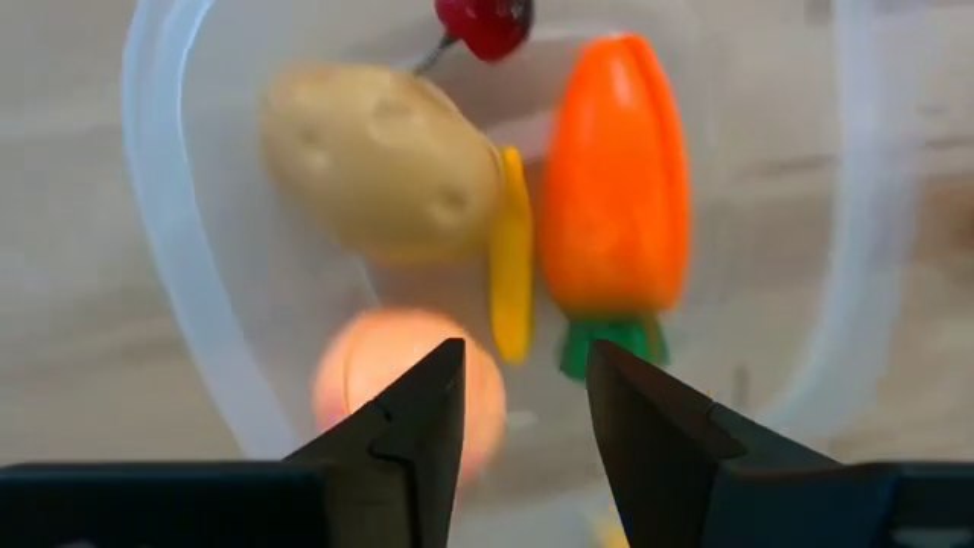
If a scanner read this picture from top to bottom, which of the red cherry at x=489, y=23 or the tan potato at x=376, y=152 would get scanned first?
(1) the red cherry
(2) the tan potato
1
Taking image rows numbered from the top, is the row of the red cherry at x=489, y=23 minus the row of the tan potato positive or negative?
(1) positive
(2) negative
2
